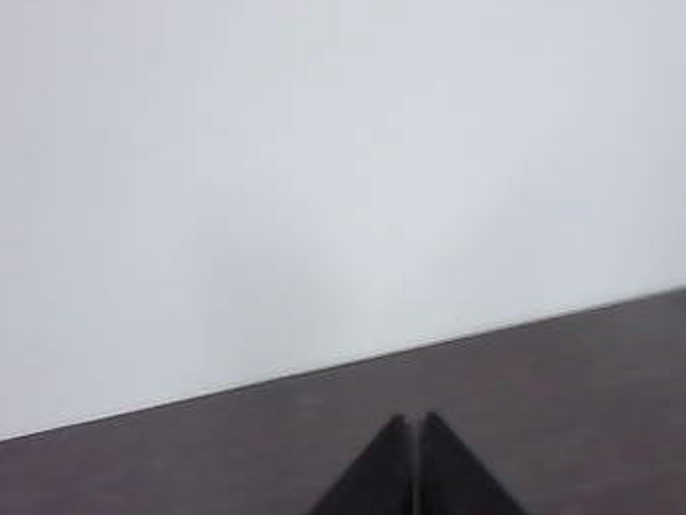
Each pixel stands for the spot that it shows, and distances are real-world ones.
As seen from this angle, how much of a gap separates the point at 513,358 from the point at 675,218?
0.20m

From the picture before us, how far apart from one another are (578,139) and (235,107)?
29.4 centimetres

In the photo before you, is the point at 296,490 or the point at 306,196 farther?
the point at 306,196

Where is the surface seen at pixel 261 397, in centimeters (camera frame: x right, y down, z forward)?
(-7.1, 12.2, 79.5)

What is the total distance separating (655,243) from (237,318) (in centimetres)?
39.2

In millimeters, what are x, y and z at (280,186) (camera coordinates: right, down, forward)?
(-50, -58, 736)

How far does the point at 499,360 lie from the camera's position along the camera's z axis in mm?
788

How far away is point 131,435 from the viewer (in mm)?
777

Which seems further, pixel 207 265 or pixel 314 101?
pixel 207 265

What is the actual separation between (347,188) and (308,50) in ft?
0.40

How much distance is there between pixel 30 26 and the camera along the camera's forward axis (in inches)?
25.83

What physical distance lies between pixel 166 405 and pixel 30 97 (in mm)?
289

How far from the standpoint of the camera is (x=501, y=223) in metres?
0.79

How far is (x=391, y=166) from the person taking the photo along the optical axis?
744mm

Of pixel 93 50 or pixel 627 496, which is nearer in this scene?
pixel 627 496

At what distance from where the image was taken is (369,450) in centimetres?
11.0

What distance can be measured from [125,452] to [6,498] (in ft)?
0.30

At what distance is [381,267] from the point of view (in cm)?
78.4

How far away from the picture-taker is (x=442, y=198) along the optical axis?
765 mm

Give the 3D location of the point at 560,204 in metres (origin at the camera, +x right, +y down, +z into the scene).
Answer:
(0.195, -0.048, 0.787)

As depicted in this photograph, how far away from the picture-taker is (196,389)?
808mm

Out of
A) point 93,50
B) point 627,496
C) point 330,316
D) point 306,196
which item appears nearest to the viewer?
point 627,496

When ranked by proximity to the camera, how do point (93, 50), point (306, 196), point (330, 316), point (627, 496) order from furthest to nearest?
point (330, 316), point (306, 196), point (93, 50), point (627, 496)
